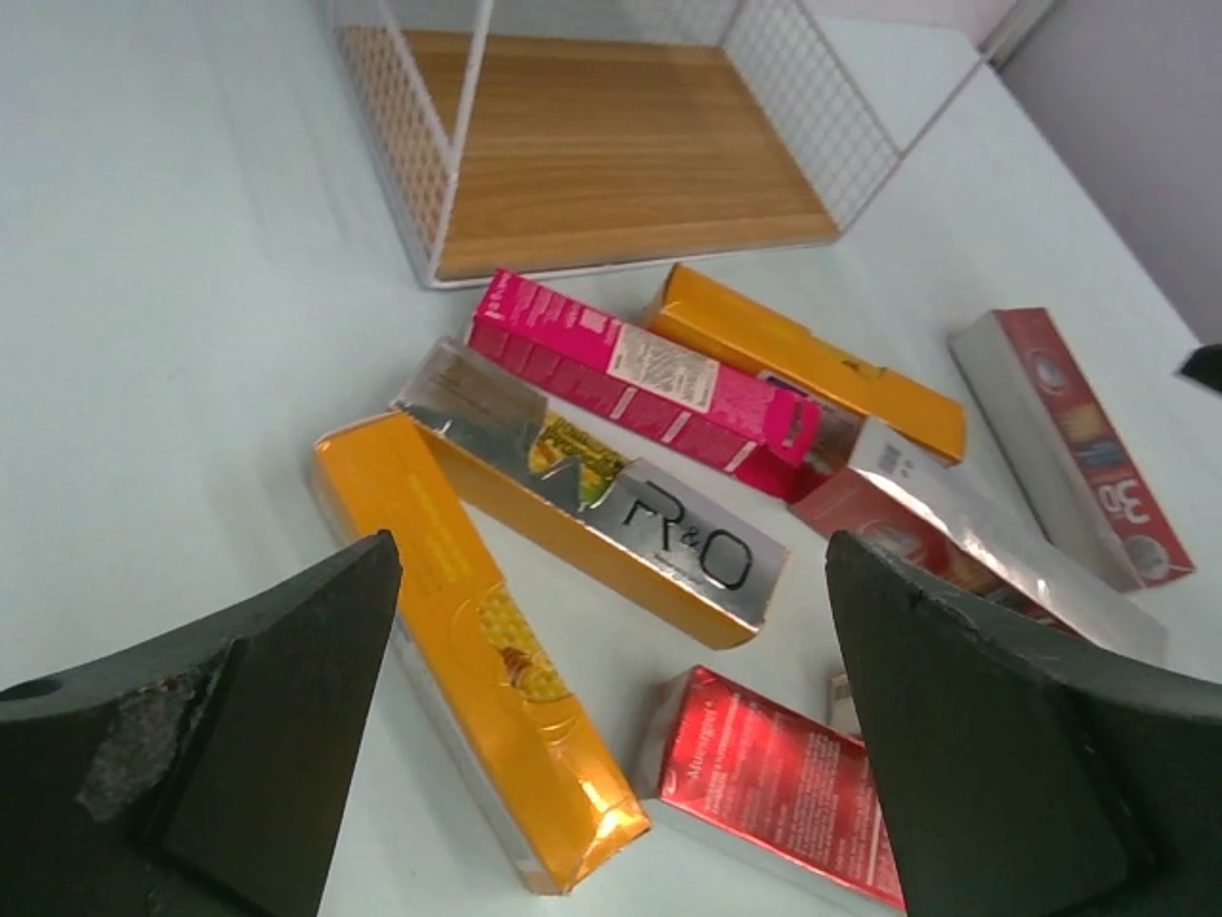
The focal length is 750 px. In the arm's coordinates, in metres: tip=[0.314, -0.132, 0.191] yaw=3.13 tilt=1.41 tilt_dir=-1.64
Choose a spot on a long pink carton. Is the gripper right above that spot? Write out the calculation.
Long pink carton: pixel (718, 415)
Where the gripper would land: (484, 698)
Gap right in the picture: about 0.108 m
Gap up in the picture: about 0.150 m
Picture right, in the arm's axes = (cos(yaw), sin(yaw)) = (cos(3.13), sin(3.13)) = (-1.000, 0.012)
Picture up, in the arm's axes = (-sin(yaw), cos(yaw)) = (-0.012, -1.000)
Move = gap right * picture right + gap up * picture up = 0.108 * (-1.000, 0.012) + 0.150 * (-0.012, -1.000) = (-0.110, -0.149) m
New position = tip + move = (0.314, -0.132) + (-0.110, -0.149) = (0.204, -0.281) m
Length of the move = sqrt((-0.110)^2 + (-0.149)^2) = 0.185 m
Lined up (within 0.02 m)? 0.185 >= 0.02, so no
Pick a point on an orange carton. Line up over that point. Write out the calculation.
Orange carton: pixel (558, 801)
Where the gripper would land: (484, 698)
Gap right in the picture: about 0.028 m
Gap up in the picture: about -0.033 m
Picture right, in the arm's axes = (cos(yaw), sin(yaw)) = (cos(3.13), sin(3.13)) = (-1.000, 0.012)
Picture up, in the arm's axes = (-sin(yaw), cos(yaw)) = (-0.012, -1.000)
Move = gap right * picture right + gap up * picture up = 0.028 * (-1.000, 0.012) + (-0.033) * (-0.012, -1.000) = (-0.028, 0.033) m
New position = tip + move = (0.314, -0.132) + (-0.028, 0.033) = (0.286, -0.099) m
Length of the move = sqrt((-0.028)^2 + 0.033^2) = 0.043 m
Lined up to begin with (within 0.02 m)? 0.043 >= 0.02, so no
